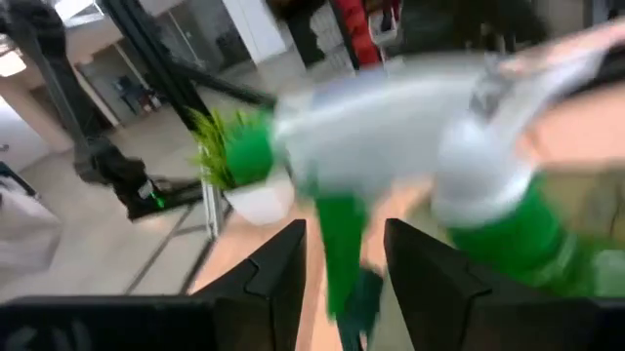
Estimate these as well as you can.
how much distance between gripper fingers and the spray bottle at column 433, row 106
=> 4.9 centimetres
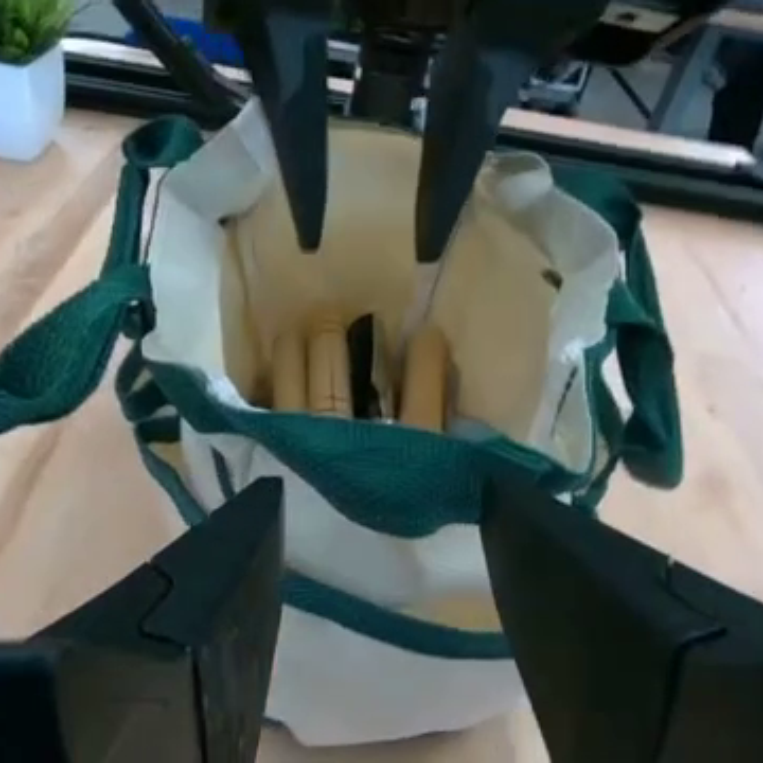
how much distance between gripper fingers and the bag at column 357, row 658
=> 5.1 centimetres
